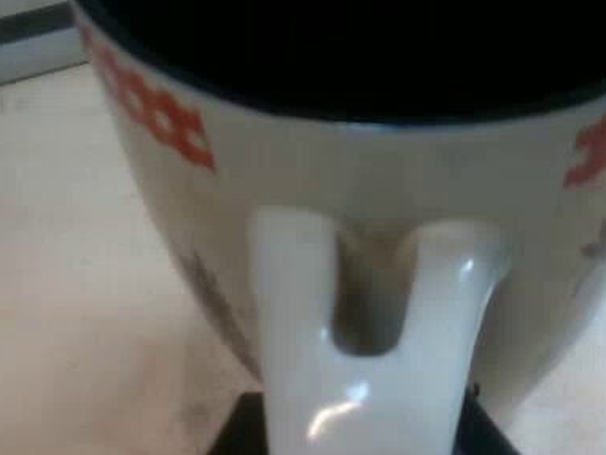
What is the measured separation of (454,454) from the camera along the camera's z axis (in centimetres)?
8.9

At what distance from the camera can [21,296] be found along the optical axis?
21.0 cm

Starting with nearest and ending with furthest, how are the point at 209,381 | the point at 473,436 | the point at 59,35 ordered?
the point at 473,436 < the point at 209,381 < the point at 59,35

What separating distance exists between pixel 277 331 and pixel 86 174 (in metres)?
0.144

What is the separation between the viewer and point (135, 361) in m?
0.197

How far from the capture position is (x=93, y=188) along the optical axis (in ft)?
0.752

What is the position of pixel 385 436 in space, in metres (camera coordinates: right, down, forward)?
(0.008, 0.019, 0.089)

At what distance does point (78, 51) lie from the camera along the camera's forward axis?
0.829 ft

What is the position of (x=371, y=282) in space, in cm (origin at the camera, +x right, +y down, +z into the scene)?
(0.8, 0.6, 10.9)

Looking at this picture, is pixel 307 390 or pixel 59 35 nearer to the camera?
pixel 307 390

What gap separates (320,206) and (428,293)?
0.049 ft

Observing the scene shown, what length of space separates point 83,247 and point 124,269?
1.2cm

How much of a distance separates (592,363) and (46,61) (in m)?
0.153

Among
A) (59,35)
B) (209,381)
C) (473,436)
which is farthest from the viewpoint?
(59,35)

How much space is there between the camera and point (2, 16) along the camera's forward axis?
0.239 m

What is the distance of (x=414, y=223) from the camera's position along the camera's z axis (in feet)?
0.346

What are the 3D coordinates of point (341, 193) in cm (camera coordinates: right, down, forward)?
(0.4, -0.4, 10.2)

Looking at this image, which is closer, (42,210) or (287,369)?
(287,369)

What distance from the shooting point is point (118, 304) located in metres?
0.207

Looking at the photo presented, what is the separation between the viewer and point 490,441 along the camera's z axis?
0.091 m

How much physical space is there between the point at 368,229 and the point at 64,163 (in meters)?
0.145
